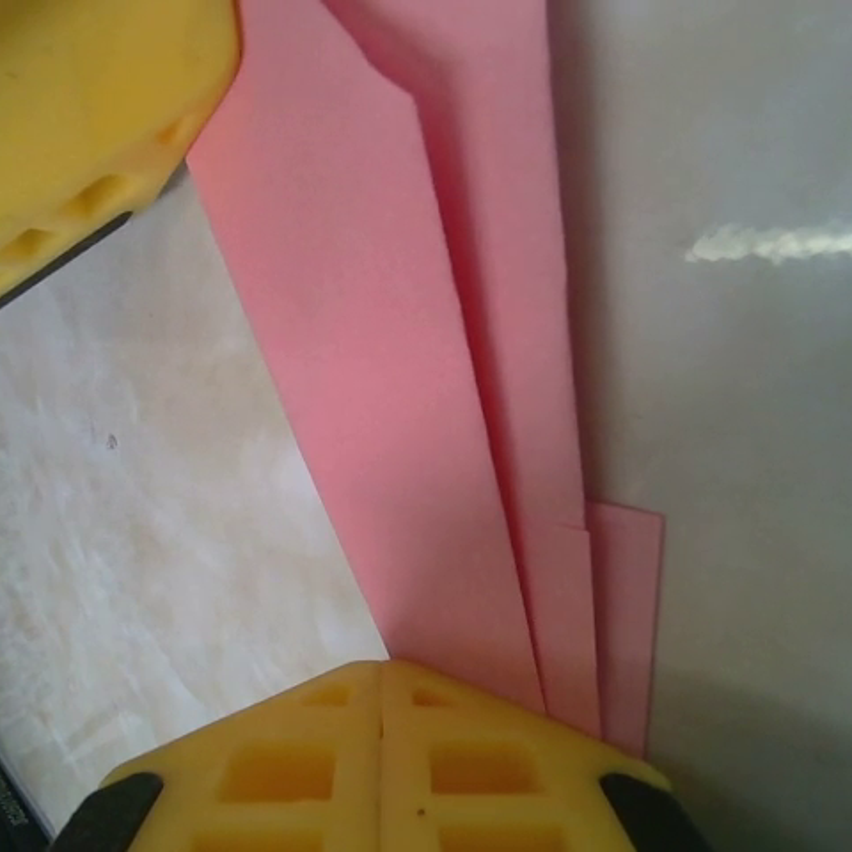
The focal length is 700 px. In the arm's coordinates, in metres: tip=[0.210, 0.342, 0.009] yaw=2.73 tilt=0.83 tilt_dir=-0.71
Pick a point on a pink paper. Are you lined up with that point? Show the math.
Pink paper: at (307, 164)
Going straight down, the gripper lands at: (395, 692)
Gap right in the picture ≈ -0.003 m
Gap up in the picture ≈ 0.067 m
Picture right, in the arm's axes = (cos(yaw), sin(yaw)) = (cos(2.73), sin(2.73)) = (-0.916, 0.400)
Picture up, in the arm's axes = (-sin(yaw), cos(yaw)) = (-0.400, -0.916)
Move = gap right × picture right + gap up × picture up = -0.003 × (-0.916, 0.400) + 0.067 × (-0.400, -0.916) = (-0.024, -0.063) m
Target = tip + move = (0.210, 0.342) + (-0.024, -0.063) = (0.186, 0.279) m
Distance to move = √((-0.024)² + (-0.063)²) = 0.067 m
Lined up (within 0.02 m)? 0.067 ≥ 0.02, so no
